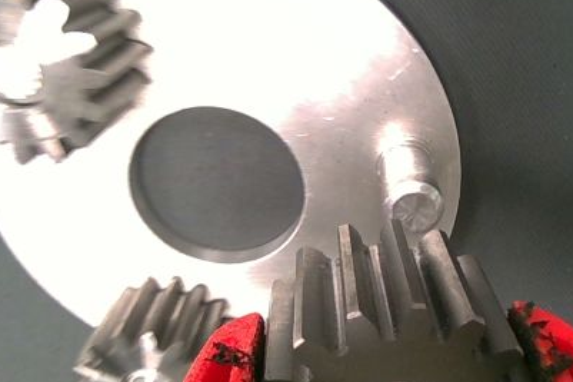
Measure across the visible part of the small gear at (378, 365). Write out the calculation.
Physical span ≈ 3.8 cm
Endpoints: (266, 362), (524, 369)
Span in the image = √((524 − 266)² + (369 − 362)²) = 258 px
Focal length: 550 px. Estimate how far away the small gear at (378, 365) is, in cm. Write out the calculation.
Depth = focal length × physical span / span in the image = 550 × 3.8 / 258 = 8.1 cm
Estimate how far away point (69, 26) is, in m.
0.116
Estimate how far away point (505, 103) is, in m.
0.150
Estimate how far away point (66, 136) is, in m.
0.121
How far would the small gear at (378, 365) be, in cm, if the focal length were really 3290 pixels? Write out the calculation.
Depth = focal length × physical span / span in the image = 3290 × 3.8 / 258 = 48.5 cm
